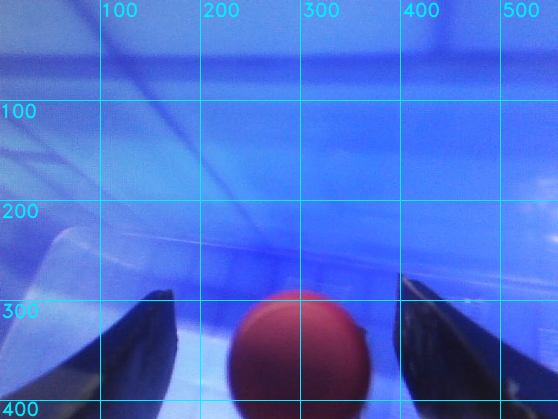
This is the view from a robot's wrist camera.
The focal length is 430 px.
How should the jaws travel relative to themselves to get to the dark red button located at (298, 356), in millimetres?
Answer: The dark red button located at (298, 356) is 3 mm right, 4 mm down and 11 mm back.
